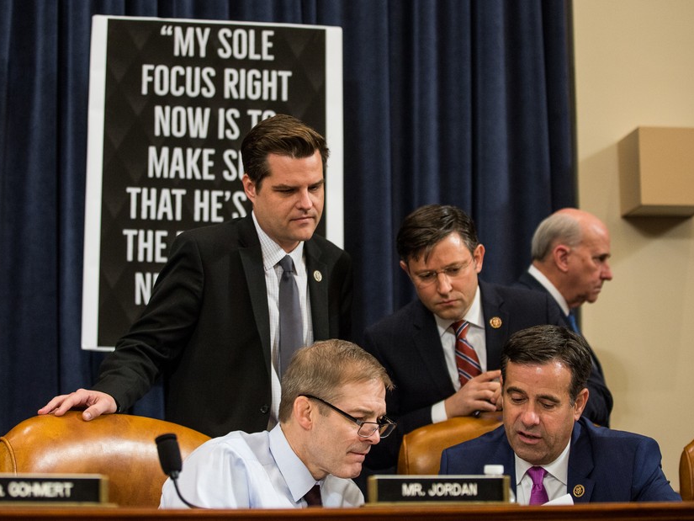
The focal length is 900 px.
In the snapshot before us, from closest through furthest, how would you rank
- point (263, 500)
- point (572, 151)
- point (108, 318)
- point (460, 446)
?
point (263, 500) → point (460, 446) → point (108, 318) → point (572, 151)

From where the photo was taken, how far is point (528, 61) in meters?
4.04

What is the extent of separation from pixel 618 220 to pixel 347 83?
1348 millimetres

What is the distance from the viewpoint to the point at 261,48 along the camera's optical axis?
3630mm

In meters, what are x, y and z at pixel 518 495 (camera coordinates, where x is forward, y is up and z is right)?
(2.38, -0.62, 0.45)

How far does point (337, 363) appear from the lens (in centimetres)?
217

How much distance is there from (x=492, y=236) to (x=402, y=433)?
1.27 metres

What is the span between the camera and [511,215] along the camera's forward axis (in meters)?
3.97

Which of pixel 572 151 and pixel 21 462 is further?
pixel 572 151

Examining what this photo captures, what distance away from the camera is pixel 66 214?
3.63m

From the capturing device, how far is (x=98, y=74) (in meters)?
3.52

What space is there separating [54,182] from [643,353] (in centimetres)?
263

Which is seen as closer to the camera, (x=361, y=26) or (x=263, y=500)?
(x=263, y=500)

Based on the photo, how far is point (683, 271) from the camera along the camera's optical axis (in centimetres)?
406

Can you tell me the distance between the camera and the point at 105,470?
6.92 ft

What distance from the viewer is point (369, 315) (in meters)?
3.79

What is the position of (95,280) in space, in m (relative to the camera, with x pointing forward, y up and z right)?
(3.38, -0.08, -0.95)

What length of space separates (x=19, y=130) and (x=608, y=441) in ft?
8.65

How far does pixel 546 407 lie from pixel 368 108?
188 cm

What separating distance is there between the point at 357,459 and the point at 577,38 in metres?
2.69

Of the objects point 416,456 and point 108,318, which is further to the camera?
point 108,318

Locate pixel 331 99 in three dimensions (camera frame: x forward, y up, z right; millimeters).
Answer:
(3636, 646, -61)

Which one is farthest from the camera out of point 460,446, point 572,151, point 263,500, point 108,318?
point 572,151
